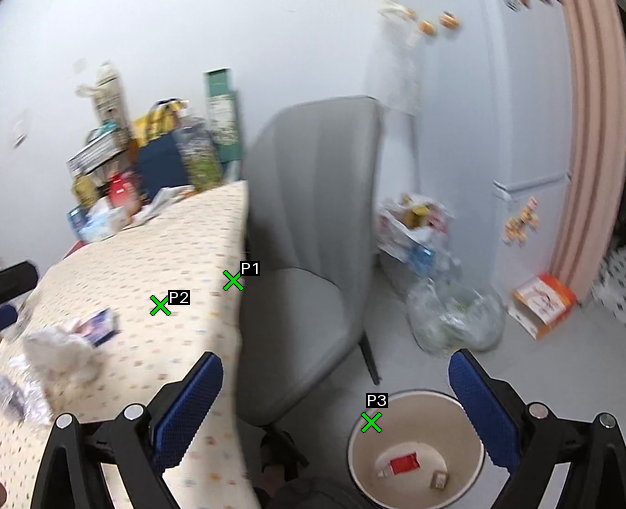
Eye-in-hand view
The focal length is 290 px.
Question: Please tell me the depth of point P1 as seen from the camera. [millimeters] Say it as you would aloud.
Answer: Three hundred seventy-one millimetres

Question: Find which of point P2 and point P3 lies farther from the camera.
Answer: Point P3

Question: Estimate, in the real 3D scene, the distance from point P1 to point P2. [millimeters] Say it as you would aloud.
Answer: One hundred four millimetres

